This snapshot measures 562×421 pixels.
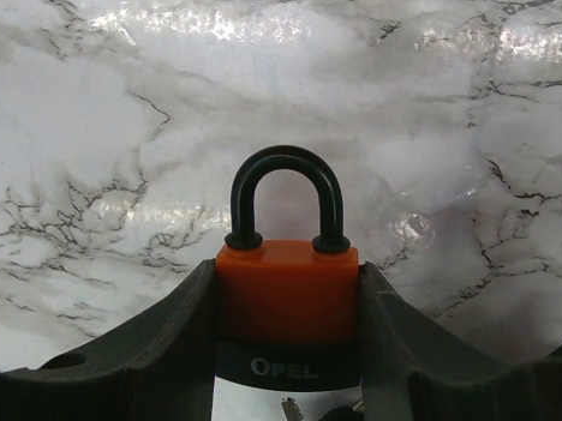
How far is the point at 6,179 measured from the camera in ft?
0.607

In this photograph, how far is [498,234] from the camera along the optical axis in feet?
0.570

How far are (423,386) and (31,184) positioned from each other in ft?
0.561

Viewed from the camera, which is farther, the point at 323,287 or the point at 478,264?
the point at 478,264

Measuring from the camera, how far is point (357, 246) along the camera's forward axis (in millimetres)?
180

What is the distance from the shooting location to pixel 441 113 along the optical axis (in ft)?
0.535

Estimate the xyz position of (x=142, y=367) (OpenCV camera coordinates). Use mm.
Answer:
(-22, 25, 75)

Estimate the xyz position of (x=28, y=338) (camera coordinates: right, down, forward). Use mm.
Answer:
(-107, 55, 205)

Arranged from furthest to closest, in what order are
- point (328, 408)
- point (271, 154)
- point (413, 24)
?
point (328, 408)
point (413, 24)
point (271, 154)

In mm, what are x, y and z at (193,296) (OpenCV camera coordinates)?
(-21, 21, 114)

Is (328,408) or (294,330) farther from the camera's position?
(328,408)

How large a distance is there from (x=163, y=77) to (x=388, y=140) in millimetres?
83

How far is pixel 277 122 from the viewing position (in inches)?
6.67

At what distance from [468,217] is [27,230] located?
6.75 inches

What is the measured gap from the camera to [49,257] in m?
0.193

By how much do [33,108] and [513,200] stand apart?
0.589 feet

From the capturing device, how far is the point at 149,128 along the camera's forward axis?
0.572ft

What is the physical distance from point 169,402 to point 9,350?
15.5 cm

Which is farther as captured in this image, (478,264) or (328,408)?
(328,408)

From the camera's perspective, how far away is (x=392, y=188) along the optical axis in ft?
0.566

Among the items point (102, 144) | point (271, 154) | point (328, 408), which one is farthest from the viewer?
point (328, 408)

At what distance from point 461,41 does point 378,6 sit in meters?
0.031

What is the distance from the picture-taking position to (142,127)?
0.572 feet
